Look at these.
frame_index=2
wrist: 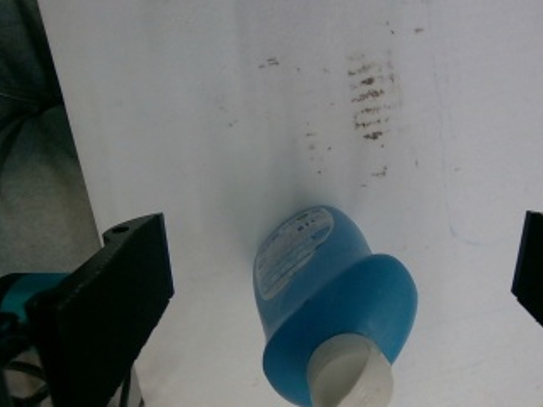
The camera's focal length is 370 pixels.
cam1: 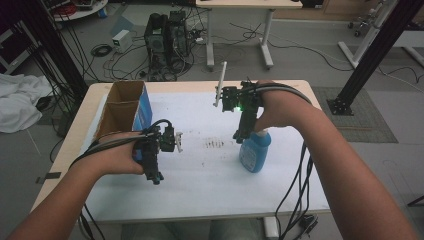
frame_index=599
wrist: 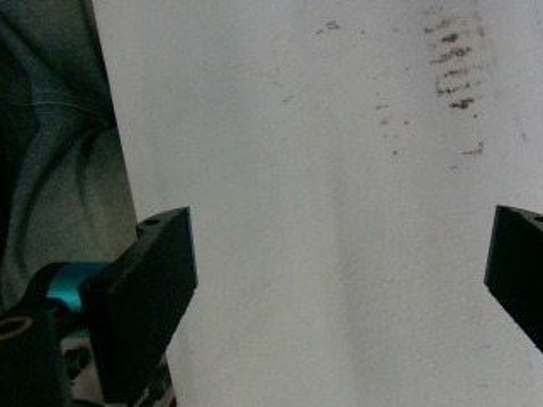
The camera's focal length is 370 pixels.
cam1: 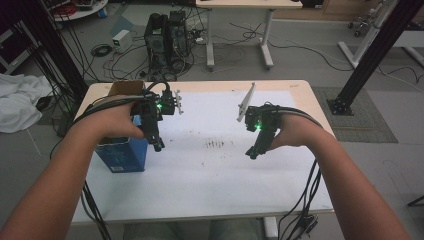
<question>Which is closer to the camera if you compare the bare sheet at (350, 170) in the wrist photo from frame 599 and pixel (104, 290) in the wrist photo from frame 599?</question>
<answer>Pixel (104, 290) in the wrist photo from frame 599.</answer>
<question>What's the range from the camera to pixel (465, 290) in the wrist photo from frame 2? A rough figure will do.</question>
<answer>Around 34 cm.</answer>
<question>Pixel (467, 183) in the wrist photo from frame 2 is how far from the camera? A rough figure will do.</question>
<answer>Around 32 cm.</answer>
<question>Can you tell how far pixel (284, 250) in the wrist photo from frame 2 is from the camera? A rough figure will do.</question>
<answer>Around 26 cm.</answer>
